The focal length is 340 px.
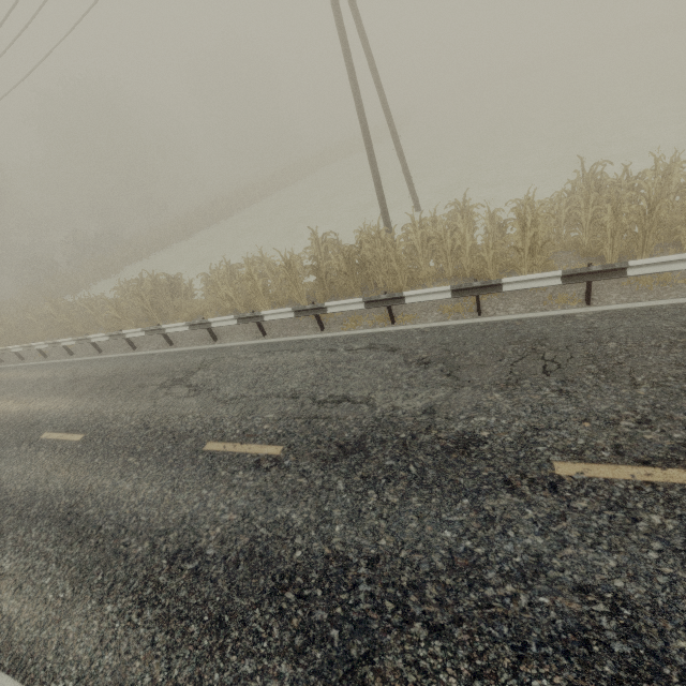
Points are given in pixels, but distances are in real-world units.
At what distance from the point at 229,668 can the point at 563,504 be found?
4114mm

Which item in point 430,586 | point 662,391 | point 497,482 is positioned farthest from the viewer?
point 662,391

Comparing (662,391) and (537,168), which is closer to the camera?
(662,391)

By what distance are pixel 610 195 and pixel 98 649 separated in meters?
12.0

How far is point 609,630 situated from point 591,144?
72.3 feet

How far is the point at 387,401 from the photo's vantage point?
6121 millimetres

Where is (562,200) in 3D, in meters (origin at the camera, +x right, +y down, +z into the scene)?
(6.25, -4.05, 9.77)

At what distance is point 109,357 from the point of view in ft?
41.0

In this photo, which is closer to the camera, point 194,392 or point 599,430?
point 599,430

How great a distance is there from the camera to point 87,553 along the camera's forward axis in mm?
5555

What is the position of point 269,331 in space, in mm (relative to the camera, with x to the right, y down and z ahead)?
(-2231, -342, 10422)

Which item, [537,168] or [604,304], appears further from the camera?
[537,168]

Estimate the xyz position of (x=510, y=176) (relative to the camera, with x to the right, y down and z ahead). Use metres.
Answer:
(8.55, -8.50, 17.48)

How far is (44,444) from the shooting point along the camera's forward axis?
8703 mm

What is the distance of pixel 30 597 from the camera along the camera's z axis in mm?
5262

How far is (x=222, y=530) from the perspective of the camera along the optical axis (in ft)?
16.6

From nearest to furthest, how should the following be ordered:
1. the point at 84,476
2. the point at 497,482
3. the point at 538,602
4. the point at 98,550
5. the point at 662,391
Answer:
the point at 538,602 < the point at 497,482 < the point at 662,391 < the point at 98,550 < the point at 84,476

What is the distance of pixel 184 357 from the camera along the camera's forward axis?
10422mm

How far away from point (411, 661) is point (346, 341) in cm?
591

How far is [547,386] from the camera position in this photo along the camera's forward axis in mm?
5305
